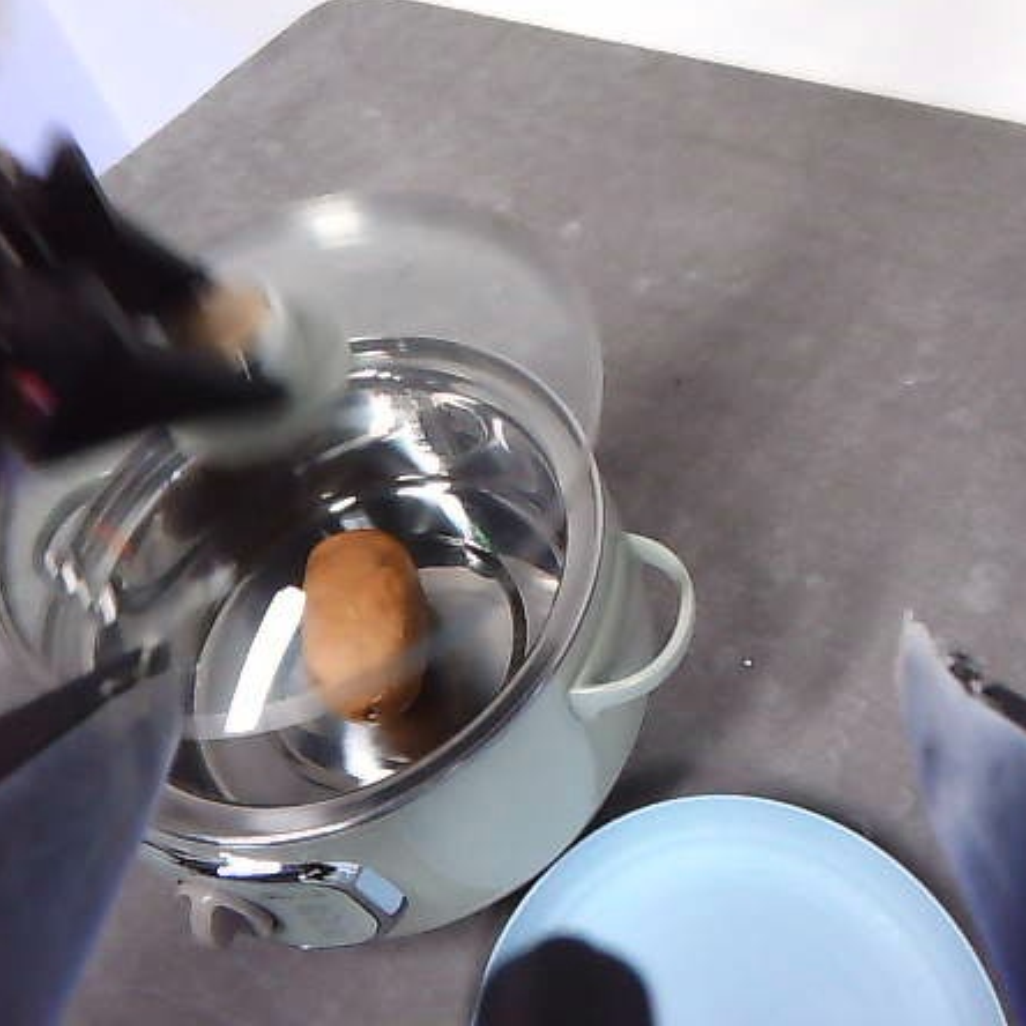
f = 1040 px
Can I get the width of the brown potato at <368, 620> (m)? Round it. Just the number.

0.05

How long is the brown potato at <368, 620> from one end to the other (m)? Round it. Just the number.

0.08

The brown potato at <368, 620> and the lid at <495, 303>: which is further from the camera?

lid

How far does the camera sit from the plate (m)? Round it. Just the number.

0.43

What distance separates the brown potato at <368, 620> from the plate at <752, 911> (m)? Round it. Just the number.

0.20

